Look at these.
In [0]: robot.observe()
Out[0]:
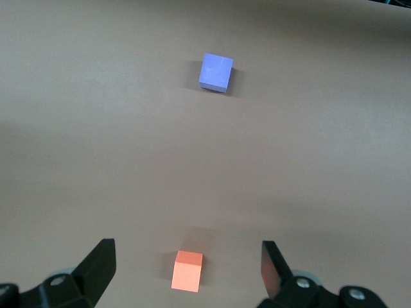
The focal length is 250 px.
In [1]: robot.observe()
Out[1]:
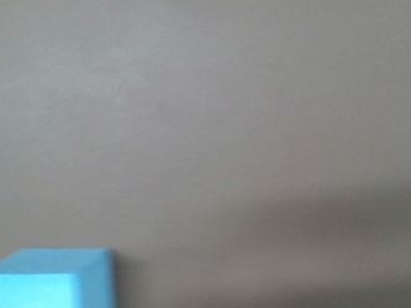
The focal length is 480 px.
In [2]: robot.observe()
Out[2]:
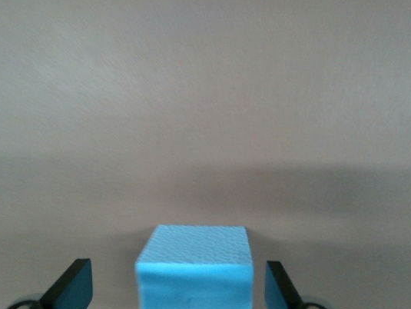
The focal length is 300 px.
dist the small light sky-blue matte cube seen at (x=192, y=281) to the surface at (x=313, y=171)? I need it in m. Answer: 0.108 metres or so.
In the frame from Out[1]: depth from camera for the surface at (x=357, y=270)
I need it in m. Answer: About 0.284 metres.
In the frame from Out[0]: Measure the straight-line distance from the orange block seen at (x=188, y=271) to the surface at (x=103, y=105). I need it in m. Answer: roughly 0.425 metres
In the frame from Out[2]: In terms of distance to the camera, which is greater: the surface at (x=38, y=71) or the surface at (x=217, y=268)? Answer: The surface at (x=38, y=71).
